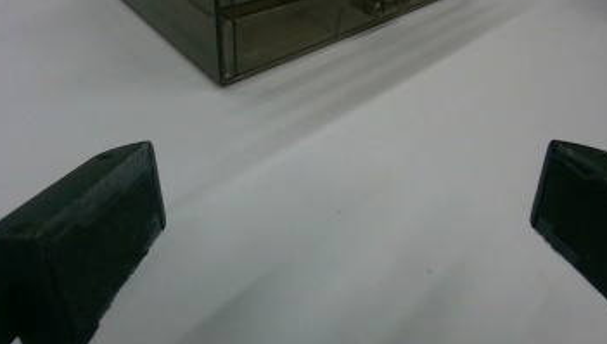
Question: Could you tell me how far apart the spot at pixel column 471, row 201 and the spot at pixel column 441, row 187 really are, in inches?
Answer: 0.5in

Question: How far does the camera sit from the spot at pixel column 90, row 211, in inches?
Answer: 2.5in

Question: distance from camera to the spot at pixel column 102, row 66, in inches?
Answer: 7.3in

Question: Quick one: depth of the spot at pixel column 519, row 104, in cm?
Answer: 20.5cm

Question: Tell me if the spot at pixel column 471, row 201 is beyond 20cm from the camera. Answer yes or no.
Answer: No

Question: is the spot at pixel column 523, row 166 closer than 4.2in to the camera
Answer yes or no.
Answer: No

